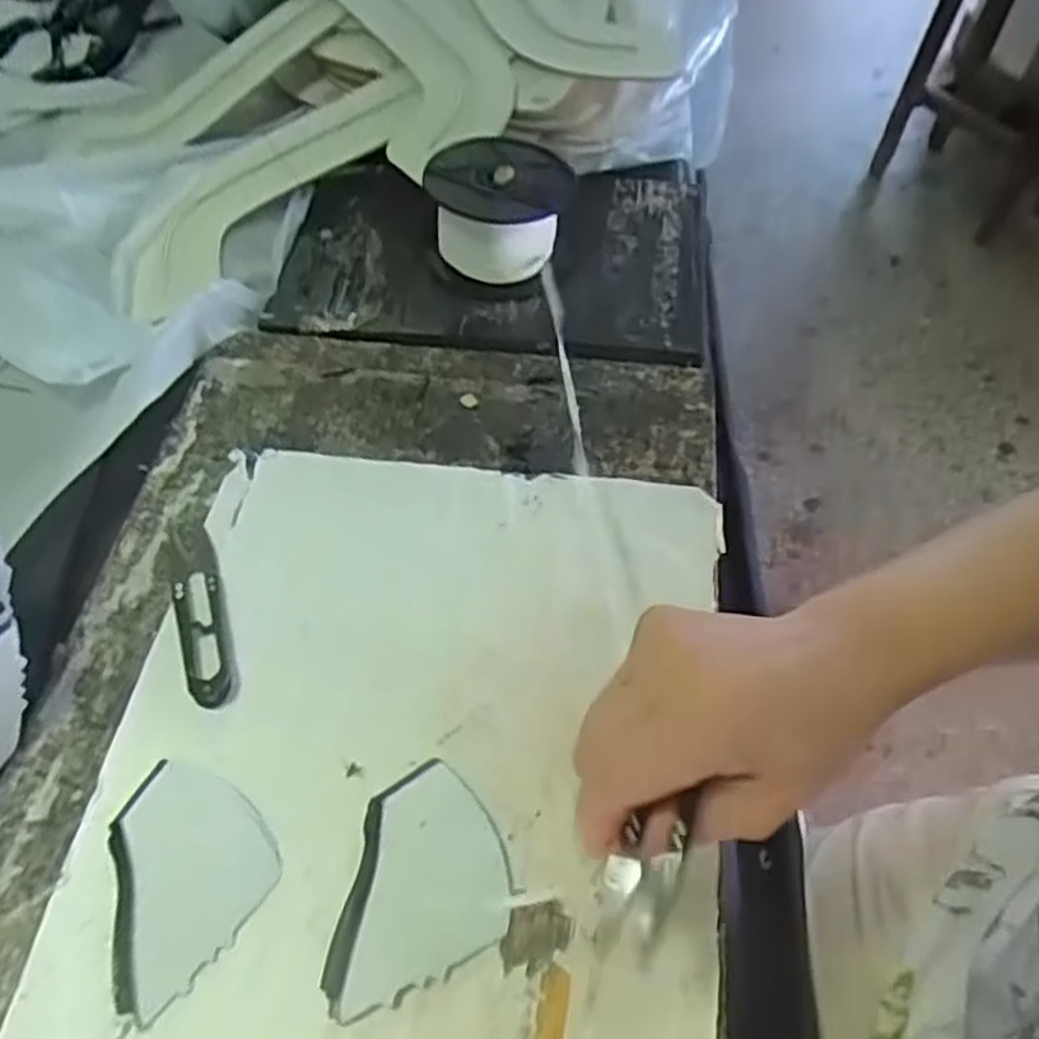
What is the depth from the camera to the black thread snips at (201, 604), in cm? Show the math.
Edges: (185, 522), (218, 708)
True span parallel to the image plane: about 9.0 cm
Span in pixels = sqrt((218 - 185)^2 + (708 - 522)^2) = 189 px
Focal length: about 870 px
Depth = focal length * true span / span in pixels = 870 * 9.0 / 189 = 41.4 cm
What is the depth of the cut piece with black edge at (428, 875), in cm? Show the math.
Edges: (436, 759), (342, 1025)
True span parallel to the image plane: about 11.1 cm
Span in pixels = sqrt((436 - 342)^2 + (1025 - 759)^2) = 282 px
Depth = focal length * true span / span in pixels = 870 * 11.1 / 282 = 34.2 cm
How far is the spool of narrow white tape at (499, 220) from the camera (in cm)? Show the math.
Edges: (422, 184), (575, 184)
True span parallel to the image plane: about 10.1 cm
Span in pixels = 575 - 422 = 153 px
Depth = focal length * true span / span in pixels = 870 * 10.1 / 153 = 57.4 cm
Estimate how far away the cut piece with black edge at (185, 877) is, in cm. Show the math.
Edges: (160, 760), (160, 1014)
True span parallel to the image plane: about 10.0 cm
Span in pixels = 1014 - 760 = 254 px
Depth = focal length * true span / span in pixels = 870 * 10.0 / 254 = 34.3 cm
